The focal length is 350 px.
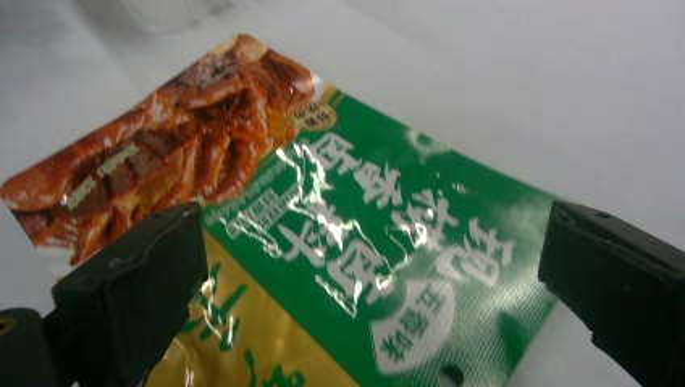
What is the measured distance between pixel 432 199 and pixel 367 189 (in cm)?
2.8

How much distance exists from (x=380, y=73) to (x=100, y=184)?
16.2 centimetres

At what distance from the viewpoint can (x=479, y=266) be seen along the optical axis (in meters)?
0.13

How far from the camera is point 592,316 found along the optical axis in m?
0.07

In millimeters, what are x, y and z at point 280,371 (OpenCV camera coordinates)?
(-22, 63, 124)

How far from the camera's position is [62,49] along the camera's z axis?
252 mm

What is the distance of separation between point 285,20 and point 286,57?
0.05 metres

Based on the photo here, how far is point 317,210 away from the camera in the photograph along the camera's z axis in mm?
152

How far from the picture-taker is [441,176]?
15.8 cm

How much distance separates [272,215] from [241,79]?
0.10 m

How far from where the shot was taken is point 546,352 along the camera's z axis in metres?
0.13

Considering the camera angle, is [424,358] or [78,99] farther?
[78,99]

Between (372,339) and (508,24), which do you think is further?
(508,24)

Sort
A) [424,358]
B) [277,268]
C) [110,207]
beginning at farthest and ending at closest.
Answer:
[110,207], [277,268], [424,358]

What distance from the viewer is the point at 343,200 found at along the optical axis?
0.505 ft

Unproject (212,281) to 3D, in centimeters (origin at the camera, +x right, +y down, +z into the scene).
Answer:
(-5.2, 3.5, 14.1)

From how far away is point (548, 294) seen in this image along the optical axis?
0.414 feet

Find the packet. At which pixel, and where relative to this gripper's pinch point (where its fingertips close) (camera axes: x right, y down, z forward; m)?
(348, 234), offset (-0.006, 0.009, 0.034)
